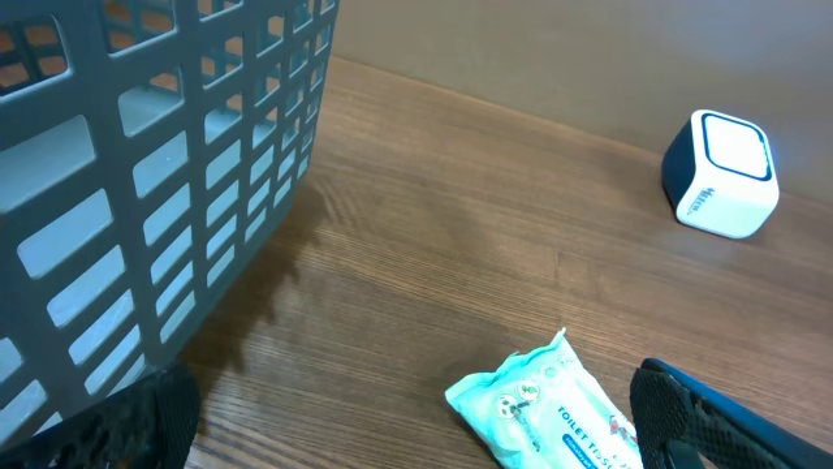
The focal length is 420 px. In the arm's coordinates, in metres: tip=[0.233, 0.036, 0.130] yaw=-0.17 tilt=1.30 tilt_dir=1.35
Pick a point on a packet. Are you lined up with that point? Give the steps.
Packet: at (536, 408)
Spot straight below the gripper: below the picture
Offset right in the picture: about 0.088 m
Offset up in the picture: about 0.055 m
Picture right, in the arm's axes = (cos(yaw), sin(yaw)) = (cos(-0.17), sin(-0.17)) = (0.986, -0.169)
Picture up, in the arm's axes = (-sin(yaw), cos(yaw)) = (0.169, 0.986)
Move = offset right * picture right + offset up * picture up = 0.088 * (0.986, -0.169) + 0.055 * (0.169, 0.986) = (0.096, 0.039) m
Goal = tip + move = (0.233, 0.036) + (0.096, 0.039) = (0.329, 0.075) m
Length of the move = sqrt(0.096^2 + 0.039^2) = 0.104 m
Lined up (within 0.02 m)? 0.104 >= 0.02, so no
